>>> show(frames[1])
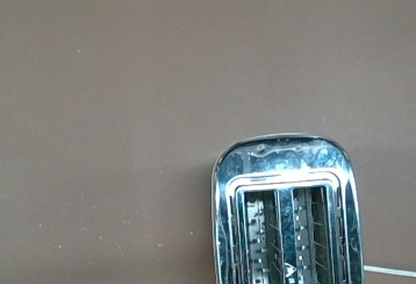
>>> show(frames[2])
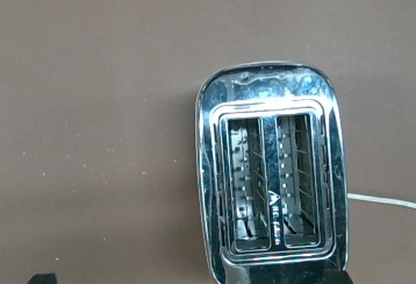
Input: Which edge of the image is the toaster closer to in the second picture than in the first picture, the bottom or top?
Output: top
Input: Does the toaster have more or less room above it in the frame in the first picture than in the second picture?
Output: more
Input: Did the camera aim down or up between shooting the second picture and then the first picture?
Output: up
